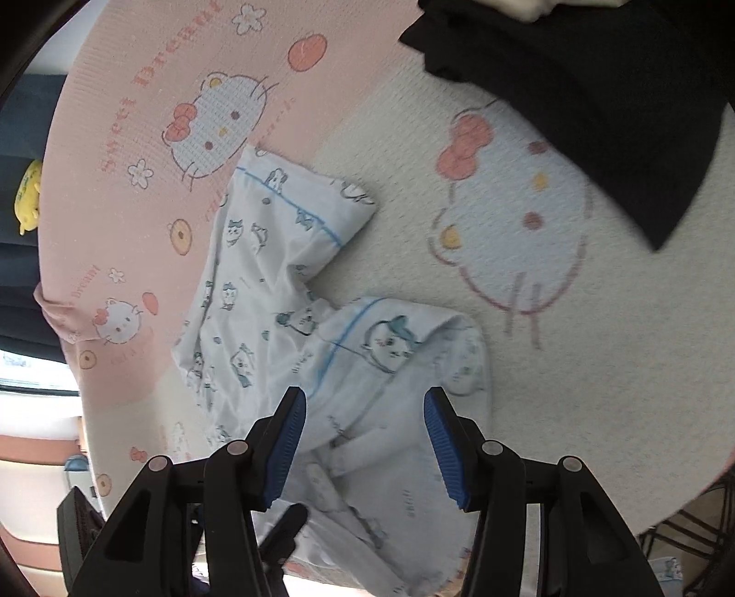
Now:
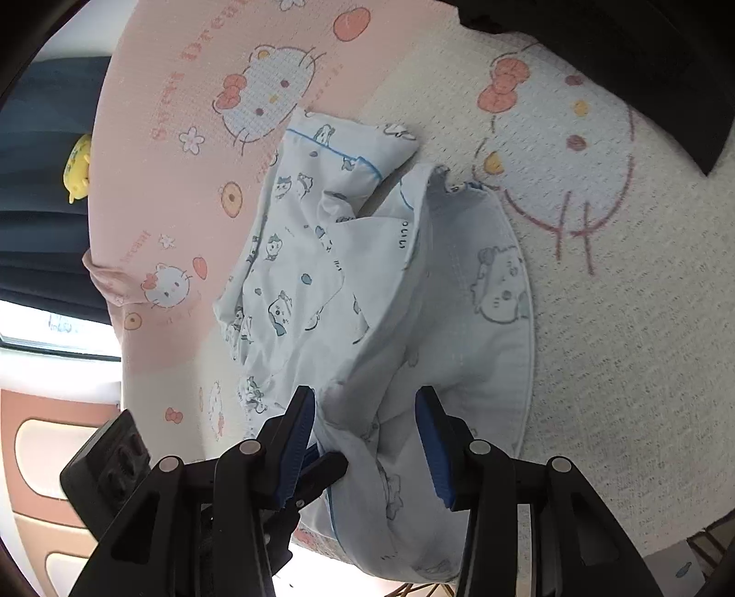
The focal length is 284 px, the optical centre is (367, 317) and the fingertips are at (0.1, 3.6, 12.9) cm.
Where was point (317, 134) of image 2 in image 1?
[269, 178]
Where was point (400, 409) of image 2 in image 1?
[365, 462]
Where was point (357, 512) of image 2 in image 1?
[347, 543]
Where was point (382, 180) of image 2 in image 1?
[342, 247]
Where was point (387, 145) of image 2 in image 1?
[347, 210]
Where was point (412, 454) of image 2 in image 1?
[386, 499]
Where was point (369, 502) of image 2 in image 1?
[354, 536]
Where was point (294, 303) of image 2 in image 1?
[256, 358]
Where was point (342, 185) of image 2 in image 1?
[304, 255]
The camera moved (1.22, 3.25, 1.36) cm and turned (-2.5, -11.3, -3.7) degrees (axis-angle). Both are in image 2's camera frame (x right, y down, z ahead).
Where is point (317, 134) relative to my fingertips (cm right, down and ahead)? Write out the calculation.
Same point in image 1: (269, 178)
Lens distortion: too large to triangulate
Depth by eye ≈ 24.6 cm
Right of the camera ≈ -5.1 cm
Down from the camera ≈ -18.9 cm
From the fingertips = (right, down, depth) − fingertips = (-5.1, -18.9, 24.6) − (0.1, 3.6, 12.9) = (-5.2, -22.5, 11.7) cm
Would closing now pinch that exact spot? no
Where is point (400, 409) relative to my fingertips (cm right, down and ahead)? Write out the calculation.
Same point in image 1: (365, 462)
Lens distortion: too large to triangulate
Depth by eye ≈ 13.9 cm
Right of the camera ≈ 1.7 cm
Down from the camera ≈ 4.7 cm
From the fingertips = (right, down, depth) − fingertips = (1.7, 4.7, 13.9) − (0.1, 3.6, 12.9) = (1.6, 1.1, 1.0) cm
Would closing now pinch that exact spot? maybe
